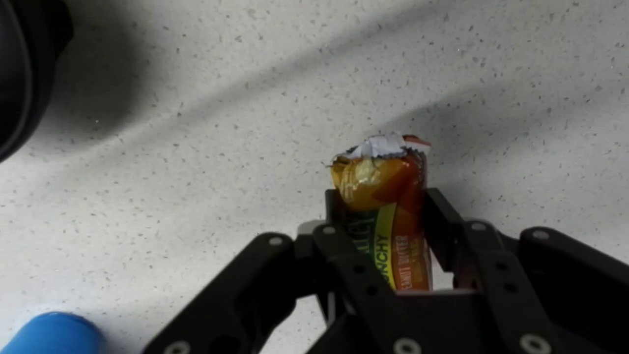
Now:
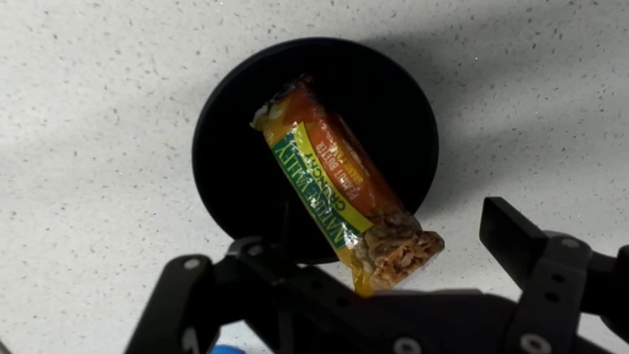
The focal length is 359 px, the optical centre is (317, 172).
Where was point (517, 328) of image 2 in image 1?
on the gripper
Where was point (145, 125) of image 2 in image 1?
out of view
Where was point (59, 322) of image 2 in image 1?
out of view
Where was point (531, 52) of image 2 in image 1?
out of view
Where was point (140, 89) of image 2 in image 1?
out of view
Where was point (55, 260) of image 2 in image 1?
out of view
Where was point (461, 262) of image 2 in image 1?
[286, 171]
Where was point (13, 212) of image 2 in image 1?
out of view
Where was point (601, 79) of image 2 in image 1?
out of view
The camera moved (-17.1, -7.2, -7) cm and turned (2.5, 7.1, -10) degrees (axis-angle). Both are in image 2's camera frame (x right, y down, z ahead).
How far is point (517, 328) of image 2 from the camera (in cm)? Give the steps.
In image 1: it moves with the camera, so can't triangulate
Depth by eye ≈ 7.2 cm
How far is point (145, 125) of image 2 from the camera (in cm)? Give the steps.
In image 1: out of view, so can't triangulate
Depth by eye ≈ 22.1 cm
